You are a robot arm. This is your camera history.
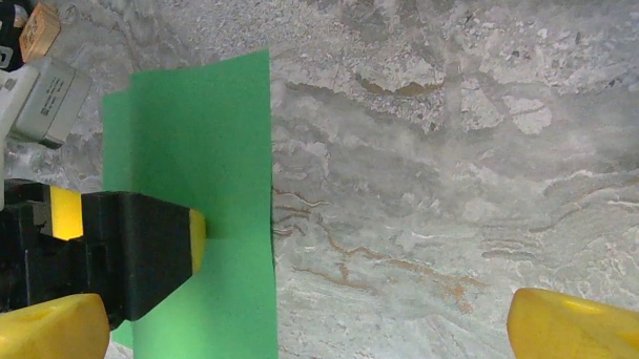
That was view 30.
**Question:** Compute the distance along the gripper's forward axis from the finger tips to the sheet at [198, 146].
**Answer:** Around 164 mm.

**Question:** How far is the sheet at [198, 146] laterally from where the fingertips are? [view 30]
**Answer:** Left by 66 mm.

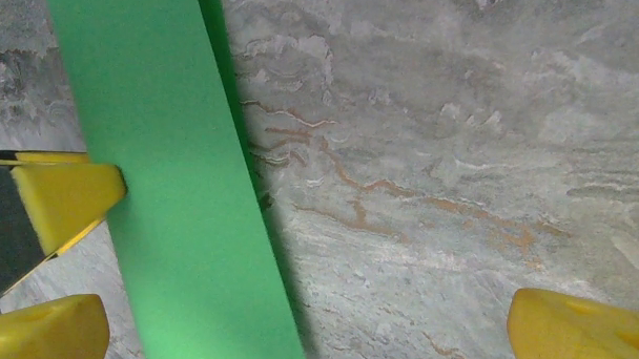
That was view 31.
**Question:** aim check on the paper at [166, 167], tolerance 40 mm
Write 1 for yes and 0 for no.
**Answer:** 0

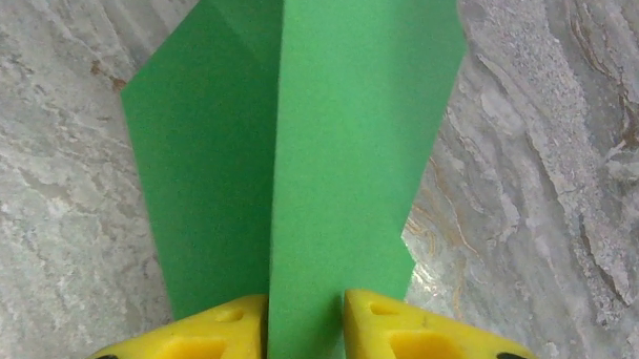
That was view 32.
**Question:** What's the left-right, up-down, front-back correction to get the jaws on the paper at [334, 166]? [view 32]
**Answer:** Right by 6 mm, up by 28 mm, forward by 18 mm.

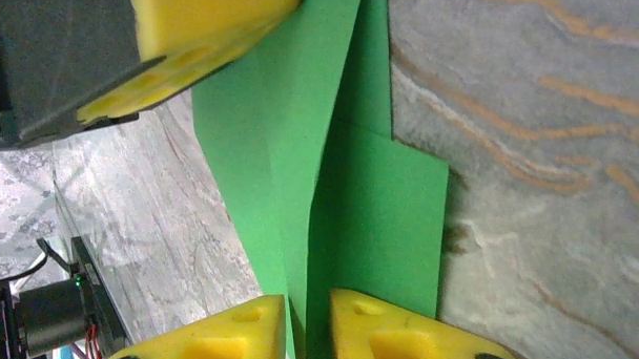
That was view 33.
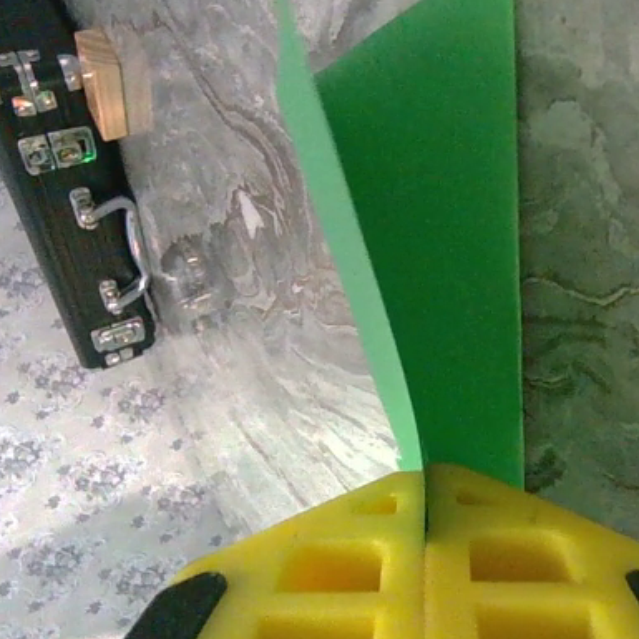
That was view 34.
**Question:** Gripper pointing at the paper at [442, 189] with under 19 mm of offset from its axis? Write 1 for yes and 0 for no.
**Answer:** 0

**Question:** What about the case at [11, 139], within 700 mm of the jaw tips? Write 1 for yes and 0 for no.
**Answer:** 1

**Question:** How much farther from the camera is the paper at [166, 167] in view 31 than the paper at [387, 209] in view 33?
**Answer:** 89 mm.

